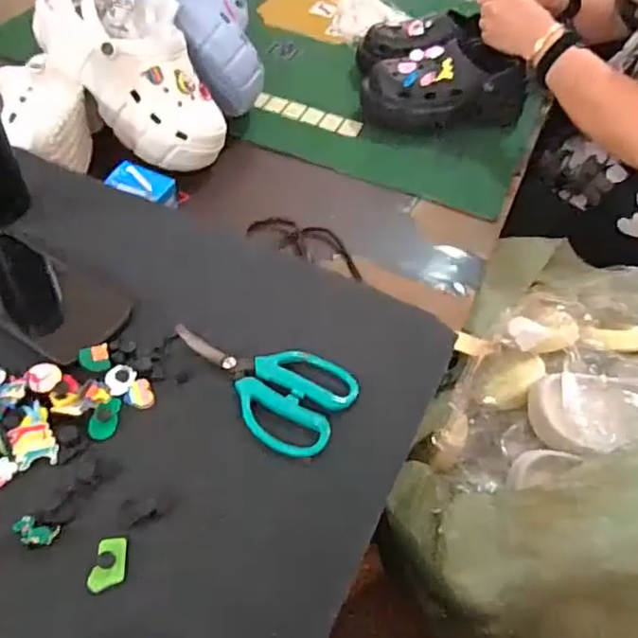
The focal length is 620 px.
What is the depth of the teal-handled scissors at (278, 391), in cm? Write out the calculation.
Edge pixels: (175, 330), (360, 391)
Actual size across the line of sight ≈ 15.5 cm
Apparent size = √((360 - 175)² + (391 - 330)²) = 195 px
Depth = focal length · actual size / apparent size = 620 · 15.5 / 195 = 49.3 cm
